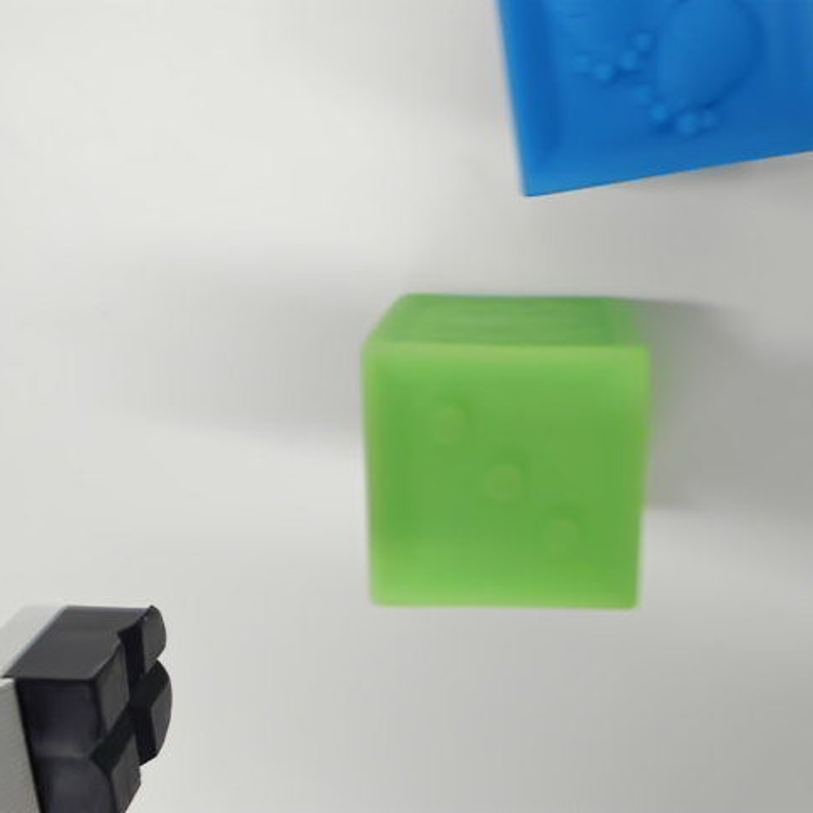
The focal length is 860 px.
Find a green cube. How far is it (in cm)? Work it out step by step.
Pixel: (505, 405)
Edges: (367, 449), (644, 453)
Span in the image = √((644 − 367)² + (453 − 449)²) = 277 px
Real span ≈ 5.2 cm
Depth = focal length × real span / span in the image = 860 × 5.2 / 277 = 16.1 cm
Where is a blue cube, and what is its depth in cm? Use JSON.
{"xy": [630, 88], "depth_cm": 14.6}
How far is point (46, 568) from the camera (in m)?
0.224
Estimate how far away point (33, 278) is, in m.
0.203
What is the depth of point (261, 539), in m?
0.222
